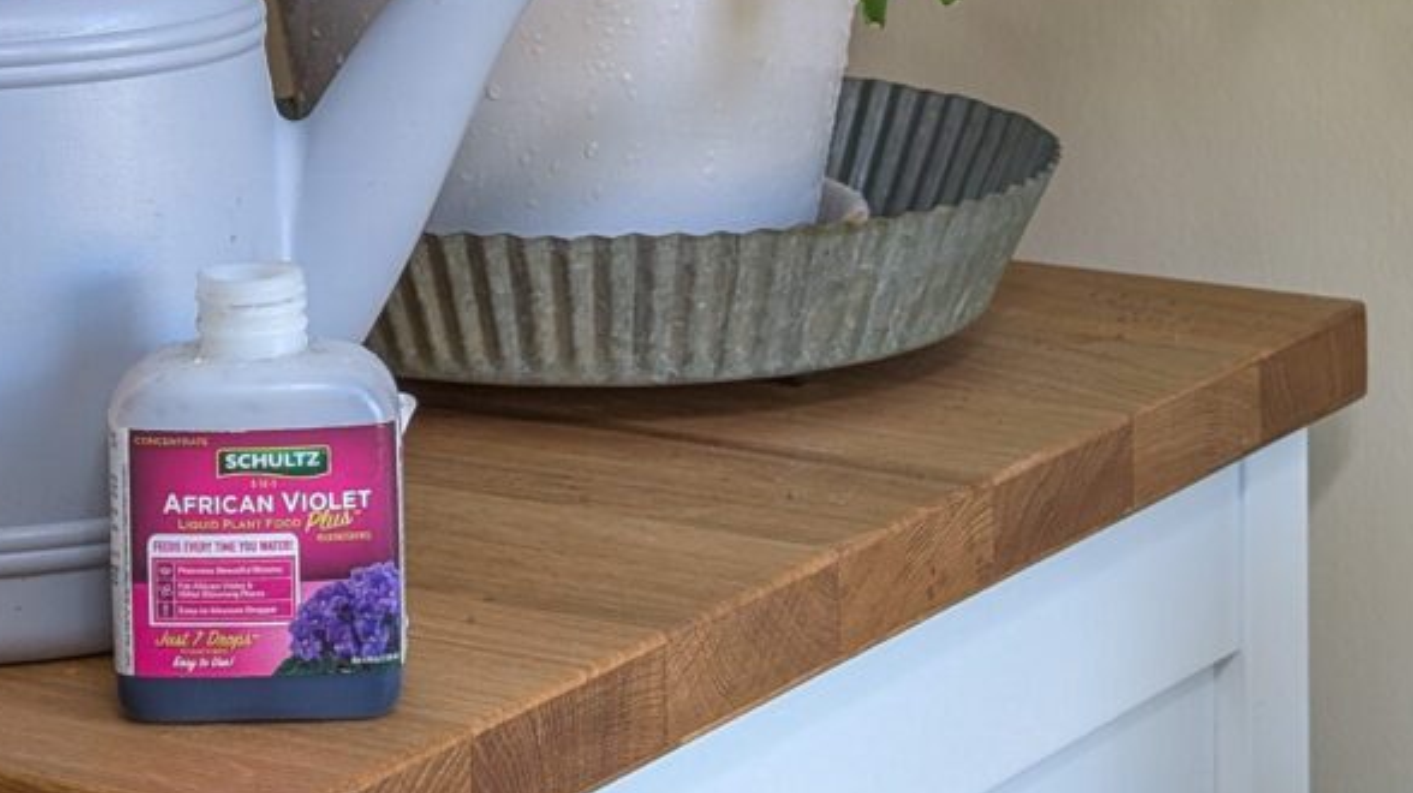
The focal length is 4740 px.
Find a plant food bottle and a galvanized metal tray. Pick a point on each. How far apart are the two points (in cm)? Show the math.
Plant food bottle: at (258, 513), depth: about 105.1 cm
Galvanized metal tray: at (743, 279), depth: about 128.6 cm
Gap in the image plane: about 12.8 cm
Depth gap = 128.6 - 105.1 = 23.5 cm
Distance = sqrt(gap in the image plane^2 + depth gap^2) = sqrt(12.8^2 + 23.5^2) = 26.8 cm
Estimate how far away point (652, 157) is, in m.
1.337
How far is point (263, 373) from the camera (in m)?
1.061
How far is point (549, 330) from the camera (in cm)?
128.9
